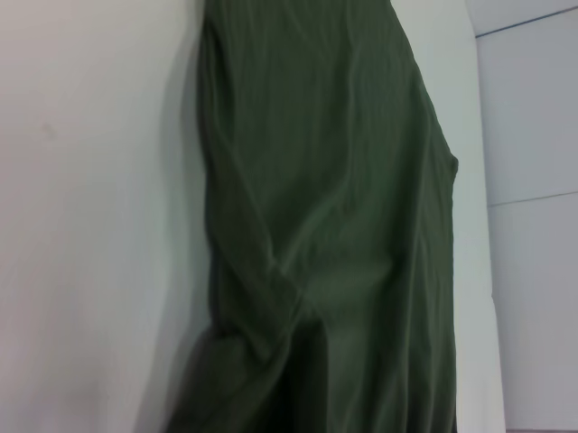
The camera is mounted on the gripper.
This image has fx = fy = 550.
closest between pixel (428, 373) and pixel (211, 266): pixel (211, 266)
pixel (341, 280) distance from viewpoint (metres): 0.351
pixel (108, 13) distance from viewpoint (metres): 0.208
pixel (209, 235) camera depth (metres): 0.244
